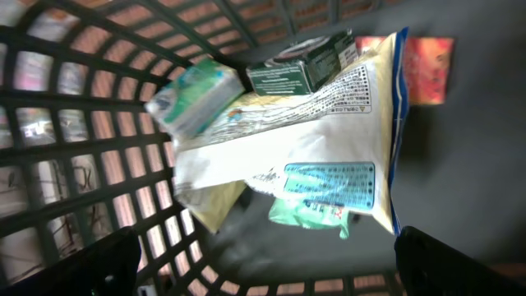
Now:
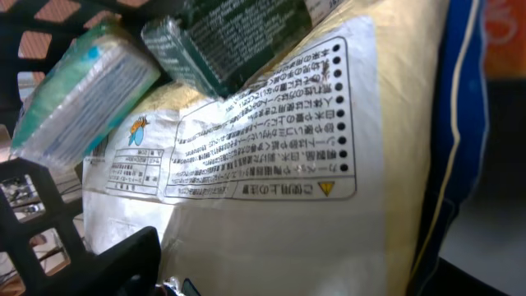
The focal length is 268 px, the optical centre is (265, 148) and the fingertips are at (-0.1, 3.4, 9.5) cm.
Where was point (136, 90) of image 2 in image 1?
[232, 97]
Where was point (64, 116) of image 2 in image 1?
[197, 106]
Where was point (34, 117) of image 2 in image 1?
[181, 106]
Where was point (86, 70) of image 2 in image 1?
[214, 82]
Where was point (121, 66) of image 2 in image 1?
[231, 82]
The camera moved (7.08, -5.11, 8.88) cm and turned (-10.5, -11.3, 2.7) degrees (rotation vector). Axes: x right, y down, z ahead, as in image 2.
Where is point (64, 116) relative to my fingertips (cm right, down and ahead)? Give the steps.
Match in image 1: (197, 106)
Lens distortion: small
With the camera's turn undone = (197, 106) rotated by (10.5, 11.3, -2.7) degrees = (246, 58)
Disparity in x = 246 − 64 = 182 px
Pixels from centre = 246 − 265 = -19 px
Depth = (focal length × move right − pixels from centre × move ahead) ÷ disparity = (268 × 7.08 − (-19) × 8.88) ÷ 182 = (1897.44 − (-168.72)) ÷ 182 = 2066.16 ÷ 182 = 11.4 cm
Right of the camera ≈ -8.7 cm
Down from the camera ≈ -1.4 cm
From the fingertips = (right, down, depth) − fingertips = (-8.7, -1.4, 11.4) − (-0.1, 3.4, 9.5) = (-8.6, -4.8, 1.9) cm
Between the fingers? no
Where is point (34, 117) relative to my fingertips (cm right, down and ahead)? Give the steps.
Match in image 1: (181, 106)
Lens distortion: small
With the camera's turn undone = (181, 106) rotated by (10.5, 11.3, -2.7) degrees = (231, 59)
Disparity in x = 231 − 34 = 197 px
Pixels from centre = 231 − 265 = -34 px
Depth = (focal length × move right − pixels from centre × move ahead) ÷ disparity = (268 × 7.08 − (-34) × 8.88) ÷ 197 = (1897.44 − (-301.92)) ÷ 197 = 2199.36 ÷ 197 = 11.2 cm
Right of the camera = (x − centre x) × depth ÷ focal length = (34 − 265) × 11.2 ÷ 268 = -9.7 cm
Down from the camera = (y − centre y) × depth ÷ focal length = (117 − 148) × 11.2 ÷ 268 = -1.3 cm
From the fingertips = (right, down, depth) − fingertips = (-9.7, -1.3, 11.2) − (-0.1, 3.4, 9.5) = (-9.6, -4.7, 1.7) cm
Between the fingers? no
